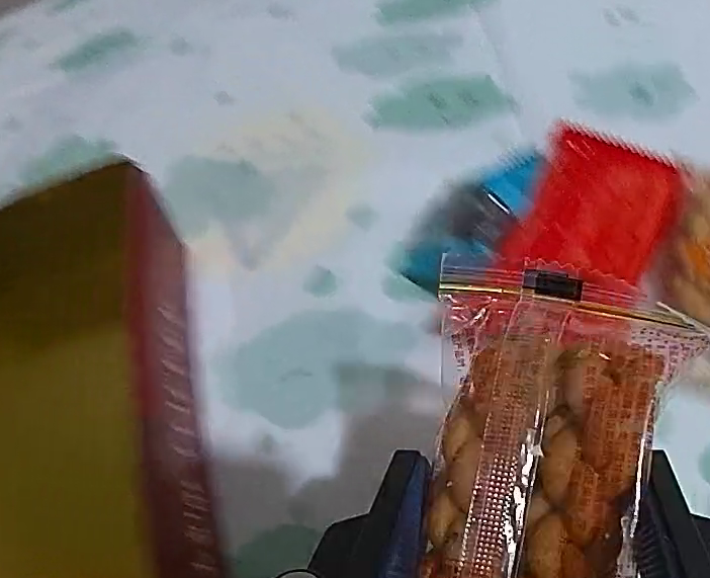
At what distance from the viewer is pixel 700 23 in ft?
0.977

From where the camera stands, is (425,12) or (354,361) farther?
(425,12)

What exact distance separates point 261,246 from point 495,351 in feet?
0.508

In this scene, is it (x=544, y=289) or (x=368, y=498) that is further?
(x=368, y=498)

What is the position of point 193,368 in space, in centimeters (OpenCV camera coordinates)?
(-6.0, 2.8, 22.1)

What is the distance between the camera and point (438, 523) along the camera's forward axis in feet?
0.337

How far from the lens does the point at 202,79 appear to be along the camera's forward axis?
334mm

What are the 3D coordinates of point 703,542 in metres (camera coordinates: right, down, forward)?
(0.049, 0.038, 0.076)

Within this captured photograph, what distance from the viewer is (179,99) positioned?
1.074 ft

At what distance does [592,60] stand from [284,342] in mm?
207

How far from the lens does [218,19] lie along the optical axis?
372 millimetres

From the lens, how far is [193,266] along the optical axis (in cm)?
25.5

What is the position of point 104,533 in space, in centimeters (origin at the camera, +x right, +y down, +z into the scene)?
(-9.4, 8.3, 19.8)

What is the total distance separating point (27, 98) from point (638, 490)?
0.427m

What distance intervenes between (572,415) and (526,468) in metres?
0.013

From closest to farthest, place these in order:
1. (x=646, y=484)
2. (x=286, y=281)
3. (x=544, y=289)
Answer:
(x=646, y=484) < (x=544, y=289) < (x=286, y=281)

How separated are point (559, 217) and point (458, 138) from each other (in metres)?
0.073

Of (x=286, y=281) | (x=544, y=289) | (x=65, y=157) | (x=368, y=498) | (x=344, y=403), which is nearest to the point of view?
(x=544, y=289)

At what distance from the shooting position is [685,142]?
24.5 cm

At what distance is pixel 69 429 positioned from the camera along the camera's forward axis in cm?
22.4

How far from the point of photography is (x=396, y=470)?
0.350ft

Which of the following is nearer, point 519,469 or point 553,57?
point 519,469

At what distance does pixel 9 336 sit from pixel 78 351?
46mm
